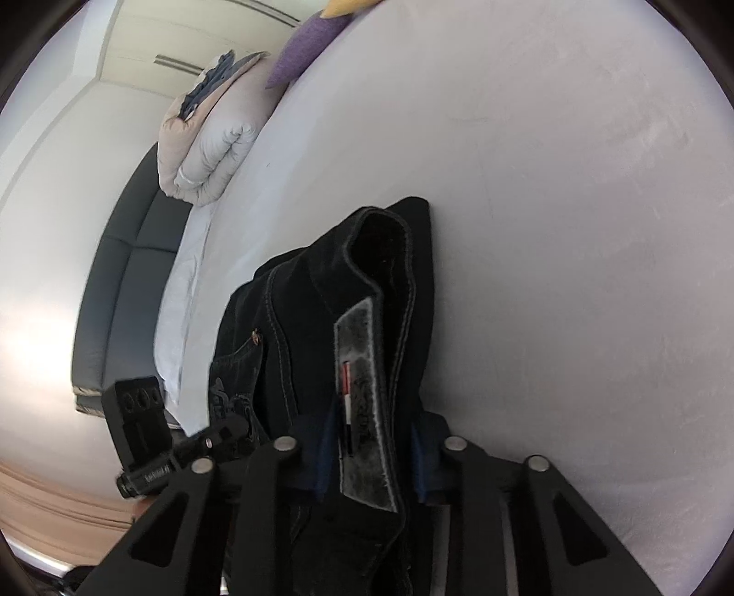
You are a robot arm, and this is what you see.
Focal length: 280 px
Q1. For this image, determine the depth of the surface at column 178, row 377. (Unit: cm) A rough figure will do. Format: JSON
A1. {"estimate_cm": 100}

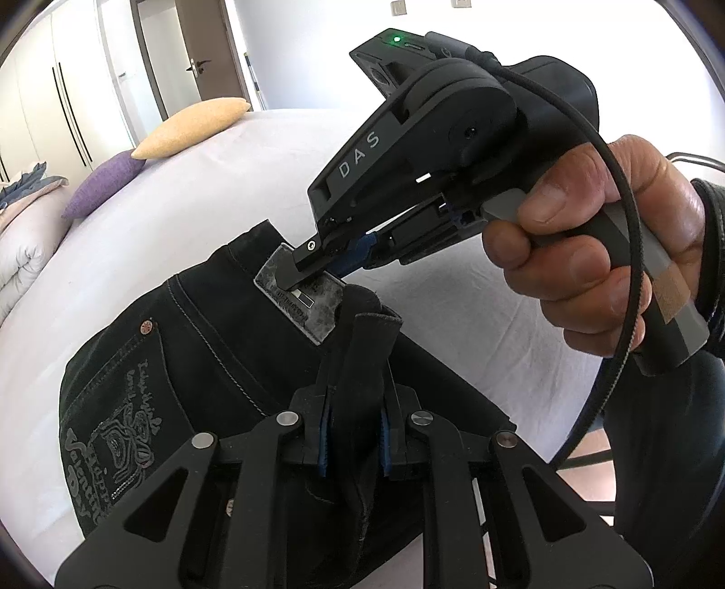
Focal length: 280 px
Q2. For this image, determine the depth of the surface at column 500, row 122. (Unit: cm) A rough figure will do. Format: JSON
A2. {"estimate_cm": 7}

